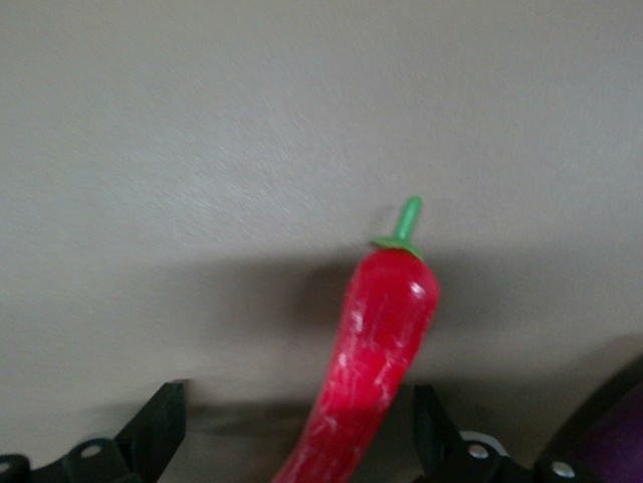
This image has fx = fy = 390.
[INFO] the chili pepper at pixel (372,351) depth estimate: 123 millimetres
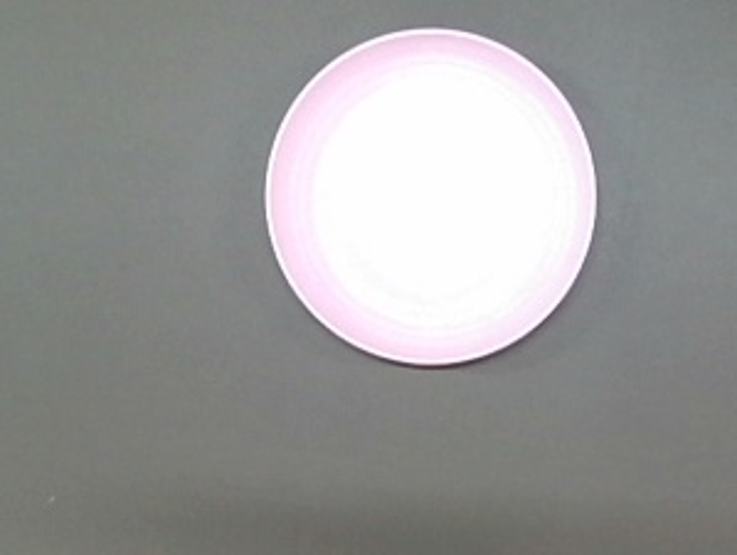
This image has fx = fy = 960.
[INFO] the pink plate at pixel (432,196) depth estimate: 595 millimetres
